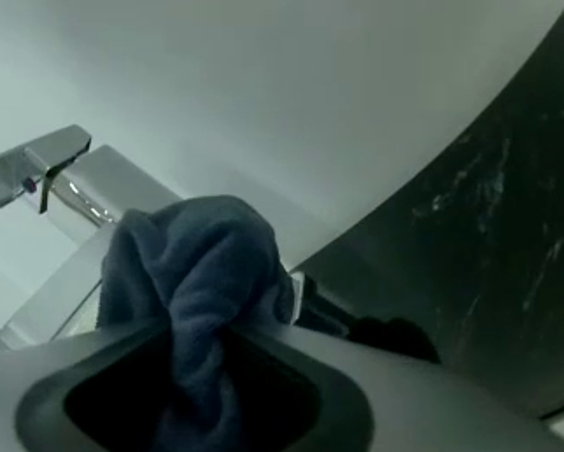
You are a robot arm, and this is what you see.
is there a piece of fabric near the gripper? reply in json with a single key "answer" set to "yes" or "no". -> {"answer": "yes"}
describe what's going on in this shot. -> a bunched-up blue-grey cloth is at the gripper in the foreground, in front of a smooth white curved surface that looks like a sink or tub. a shiny chrome faucet is on the left, and a dark, marble-like surface with pale streaks fills the right side.
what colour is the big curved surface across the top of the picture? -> it's white, looking a bit greyish in this light.
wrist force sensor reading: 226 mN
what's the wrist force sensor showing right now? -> the wrist force sensor is showing 226 mN.
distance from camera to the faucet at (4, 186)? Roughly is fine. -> 80 mm
